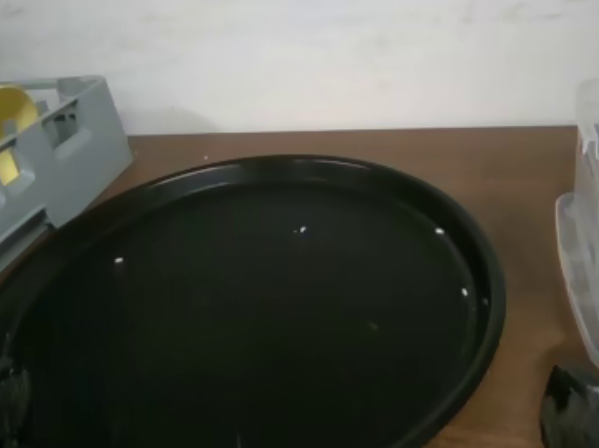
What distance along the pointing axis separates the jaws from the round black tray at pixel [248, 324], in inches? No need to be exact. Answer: About 9 in, forward only.
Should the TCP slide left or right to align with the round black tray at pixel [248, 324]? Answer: Left, that's it.
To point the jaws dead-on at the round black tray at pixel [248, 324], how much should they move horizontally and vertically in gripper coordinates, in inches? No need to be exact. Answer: You'd move 1 in to the left and 6 in down.
